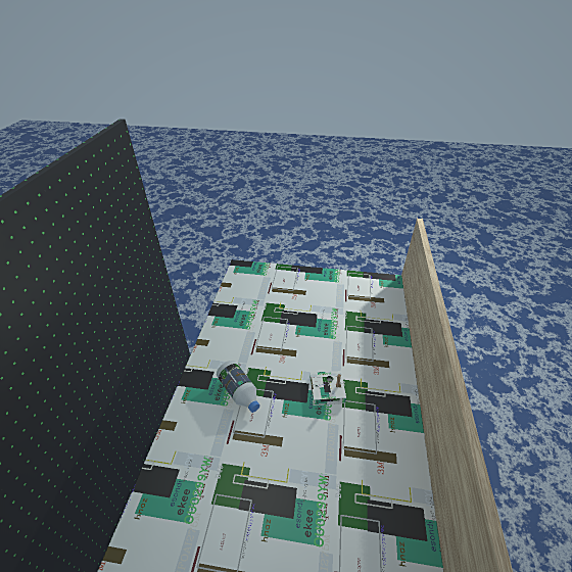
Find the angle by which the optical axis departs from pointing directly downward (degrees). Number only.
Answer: 49
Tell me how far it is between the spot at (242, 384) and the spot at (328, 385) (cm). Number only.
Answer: 24.6
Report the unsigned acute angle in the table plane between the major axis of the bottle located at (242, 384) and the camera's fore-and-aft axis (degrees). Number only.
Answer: 36
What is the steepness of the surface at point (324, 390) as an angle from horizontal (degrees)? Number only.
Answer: 0
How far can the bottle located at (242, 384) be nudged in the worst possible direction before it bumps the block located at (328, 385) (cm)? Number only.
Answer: 14.9
